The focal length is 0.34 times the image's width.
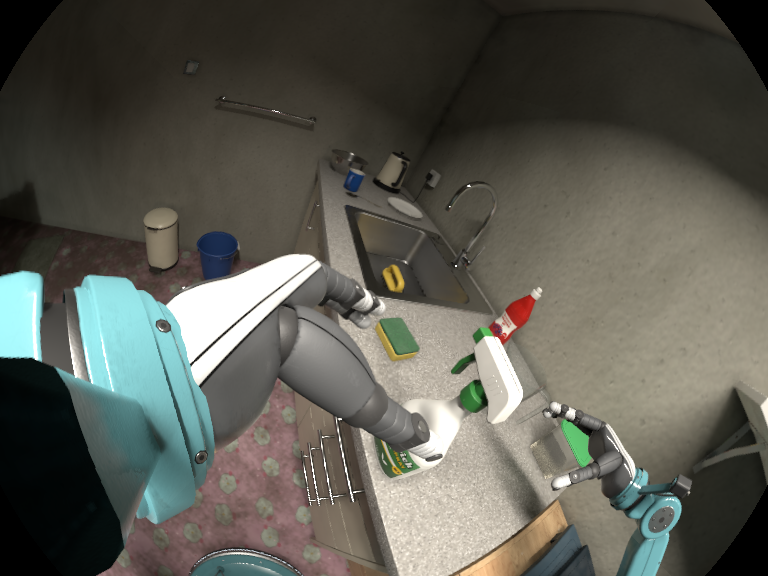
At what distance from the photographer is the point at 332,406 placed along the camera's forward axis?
0.088 meters

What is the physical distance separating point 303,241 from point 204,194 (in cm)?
78.9

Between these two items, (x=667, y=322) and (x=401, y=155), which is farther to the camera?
(x=401, y=155)

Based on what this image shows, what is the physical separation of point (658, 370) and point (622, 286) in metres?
0.254

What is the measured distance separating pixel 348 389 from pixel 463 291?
889 mm

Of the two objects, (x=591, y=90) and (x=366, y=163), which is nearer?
(x=591, y=90)

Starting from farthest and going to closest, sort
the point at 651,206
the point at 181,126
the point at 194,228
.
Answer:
the point at 194,228 > the point at 181,126 > the point at 651,206

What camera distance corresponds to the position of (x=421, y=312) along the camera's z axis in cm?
70.6

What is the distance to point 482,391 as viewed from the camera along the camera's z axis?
23.6 cm

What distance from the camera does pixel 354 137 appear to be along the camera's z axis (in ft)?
4.592

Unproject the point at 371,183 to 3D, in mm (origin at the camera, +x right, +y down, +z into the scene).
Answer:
(-73, -610, 1434)

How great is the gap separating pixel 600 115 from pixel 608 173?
244mm

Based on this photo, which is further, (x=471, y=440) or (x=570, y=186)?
(x=570, y=186)

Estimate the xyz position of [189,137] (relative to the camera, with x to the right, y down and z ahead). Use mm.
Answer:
(-1172, -907, 1070)

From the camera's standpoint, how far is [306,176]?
1.500 metres

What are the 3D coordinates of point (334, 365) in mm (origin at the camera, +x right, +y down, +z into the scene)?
(-17, 26, 84)

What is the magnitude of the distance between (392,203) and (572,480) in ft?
4.220

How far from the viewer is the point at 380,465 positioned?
1.112 feet

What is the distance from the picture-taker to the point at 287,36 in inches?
33.72

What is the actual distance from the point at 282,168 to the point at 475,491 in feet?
5.707

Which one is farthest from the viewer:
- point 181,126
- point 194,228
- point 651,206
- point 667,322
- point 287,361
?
point 194,228

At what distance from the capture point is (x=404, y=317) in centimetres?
65.8

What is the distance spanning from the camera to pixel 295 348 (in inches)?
3.09
